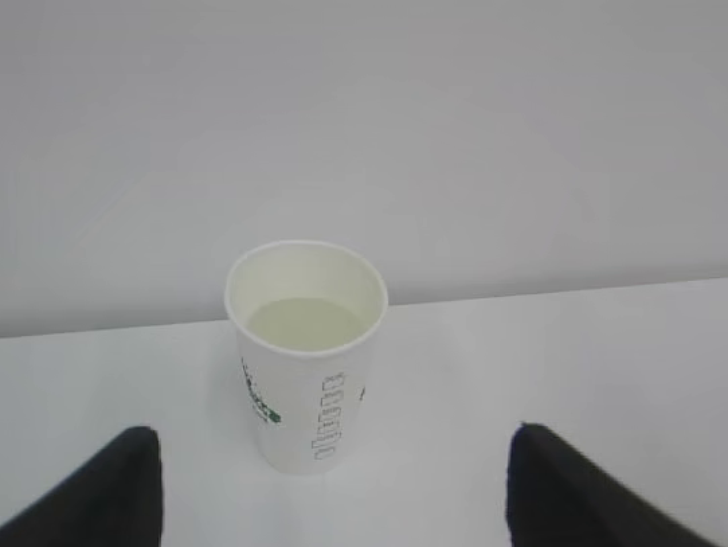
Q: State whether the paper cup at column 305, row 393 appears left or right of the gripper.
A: left
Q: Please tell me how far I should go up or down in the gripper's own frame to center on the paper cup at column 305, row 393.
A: 86 millimetres down
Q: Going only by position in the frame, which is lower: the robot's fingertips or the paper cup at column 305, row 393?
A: the robot's fingertips
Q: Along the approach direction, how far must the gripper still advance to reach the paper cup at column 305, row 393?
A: 186 millimetres
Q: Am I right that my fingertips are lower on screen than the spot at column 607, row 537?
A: no
